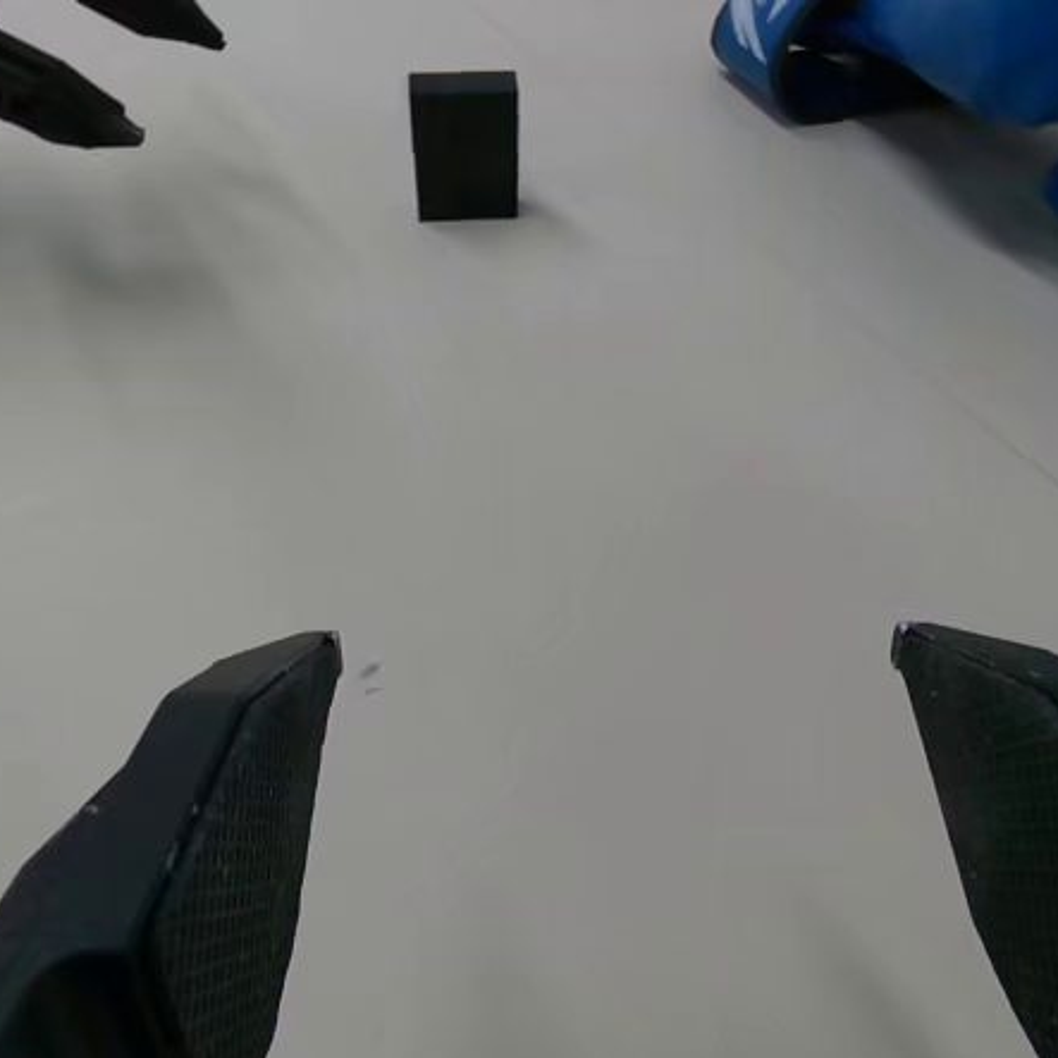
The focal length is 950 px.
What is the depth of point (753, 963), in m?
0.175
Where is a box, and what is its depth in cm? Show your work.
Position in the image: (469, 144)
Opposite edges: (411, 146), (517, 146)
Size in the image = 517 - 411 = 106 px
Physical size ~ 4.0 cm
Distance from the camera = focal length * physical size / size in the image = 950 * 4.0 / 106 = 35.8 cm
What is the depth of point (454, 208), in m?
0.378
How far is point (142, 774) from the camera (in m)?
0.069
